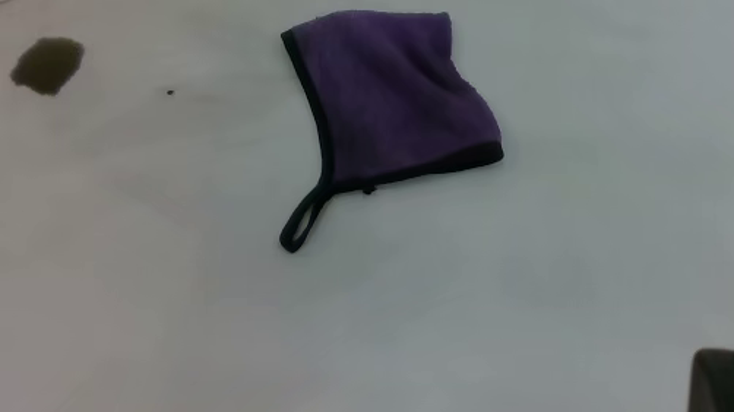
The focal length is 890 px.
To start with the leftmost of the two items in the image, which should the arm pick up, the stain or the rag?

the stain

With x increasing to the right across the image, is the x-coordinate of the stain less than that of the rag?

yes

